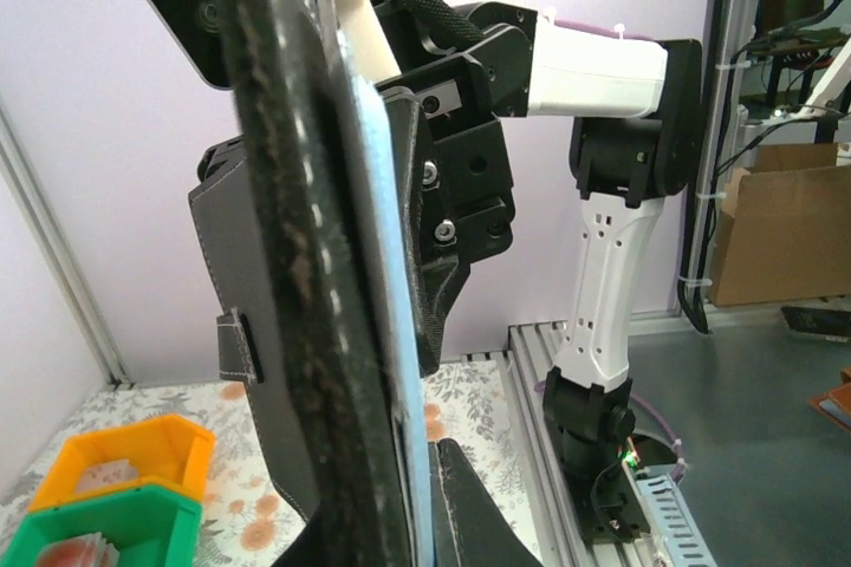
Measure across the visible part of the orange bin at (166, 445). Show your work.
Actual size ≈ 18.8 cm
Edge pixels: (53, 465), (210, 456)
Apparent size = √((210 - 53)² + (465 - 456)²) = 157 px
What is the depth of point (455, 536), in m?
0.062
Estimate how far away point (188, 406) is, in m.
0.817
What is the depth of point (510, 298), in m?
0.866
